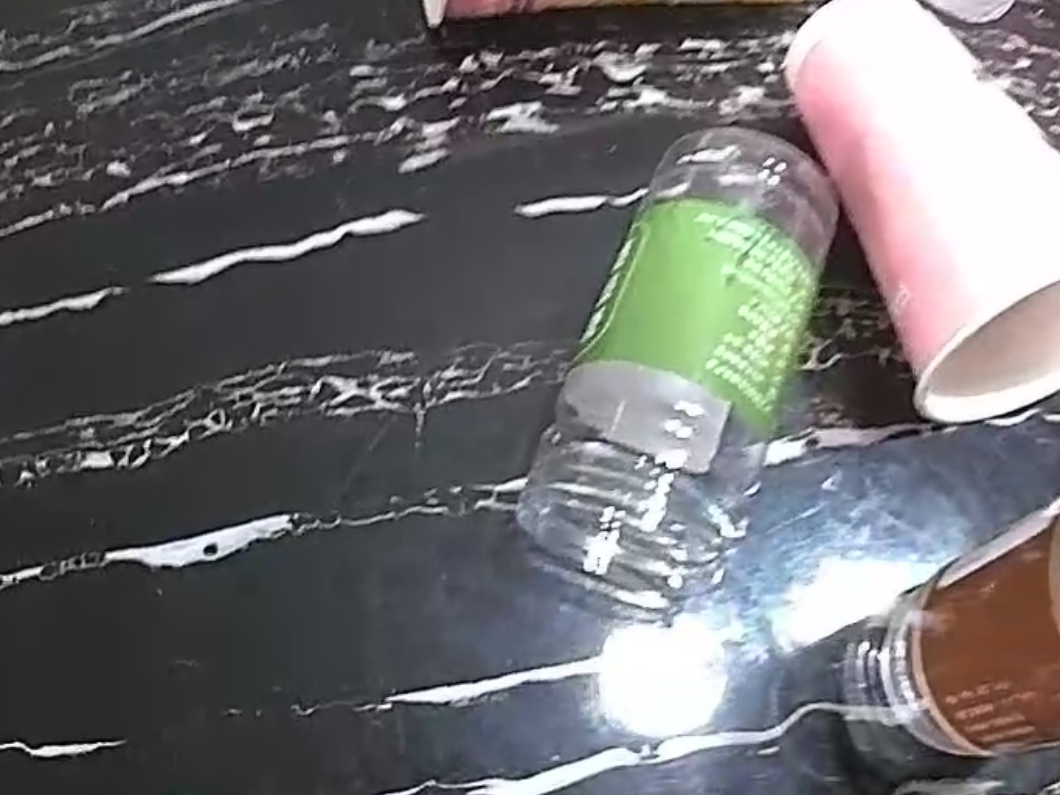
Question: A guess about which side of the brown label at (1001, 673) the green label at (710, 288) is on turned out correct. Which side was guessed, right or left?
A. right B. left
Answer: B

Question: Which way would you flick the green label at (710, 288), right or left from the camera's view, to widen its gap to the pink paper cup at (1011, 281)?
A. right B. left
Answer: B

